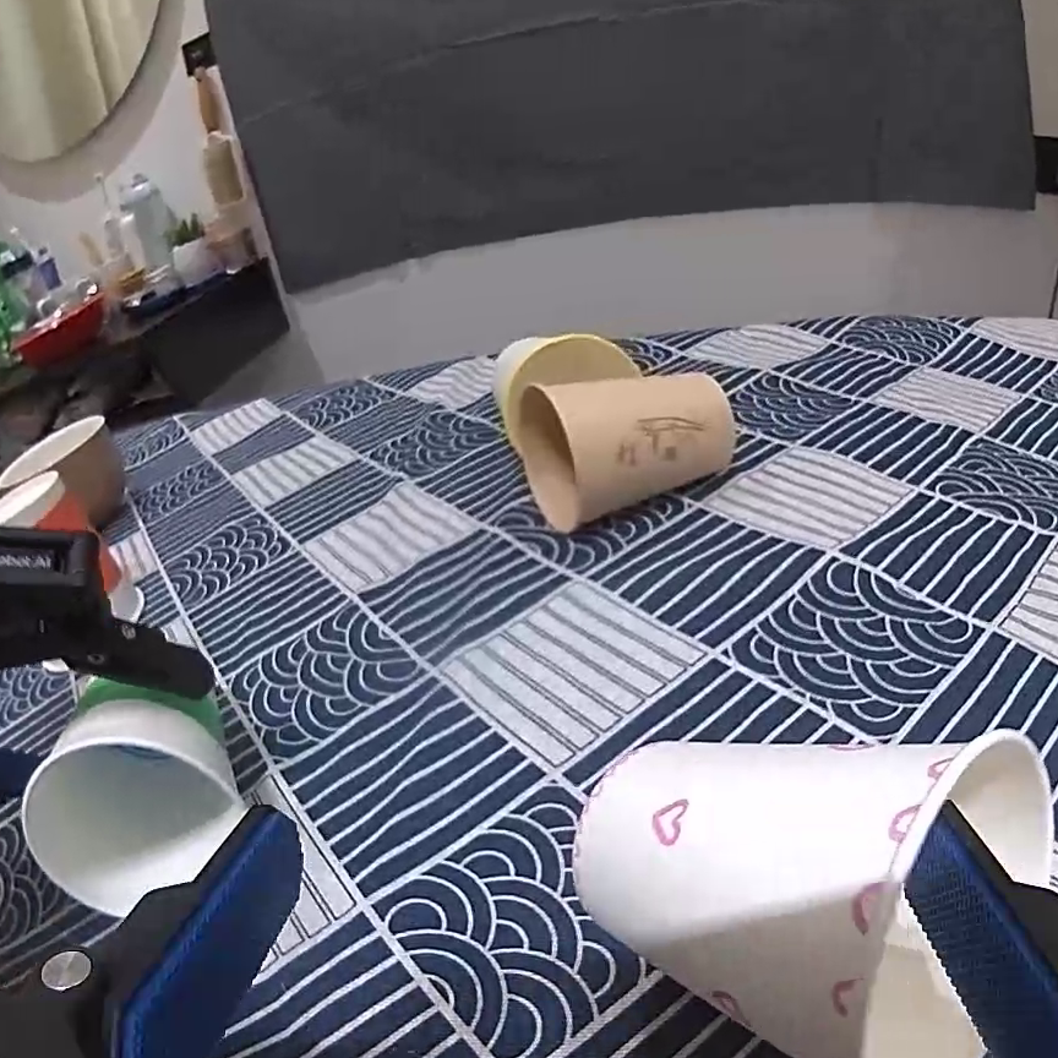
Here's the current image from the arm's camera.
A gripper starting at the camera moves straight at a fixed speed. Which of the pink-marked white cup located at (x=753, y=871) or the brown cup located at (x=610, y=446) takes less time to reach?
Answer: The pink-marked white cup.
Suppose the pink-marked white cup located at (x=753, y=871) is rotated so it points at the plain white cup located at (x=135, y=794). Does it then point right or left in the camera's view?
Answer: Left.
An arrow in the image starts at the pink-marked white cup located at (x=753, y=871) and ends at the plain white cup located at (x=135, y=794). Ignoring vertical movement, which way does it point, right or left?
Answer: Left.
If they were matching objects, which would take up fewer pixels in this wrist-camera shot, the plain white cup located at (x=135, y=794) or the pink-marked white cup located at (x=753, y=871)?
Answer: The plain white cup.
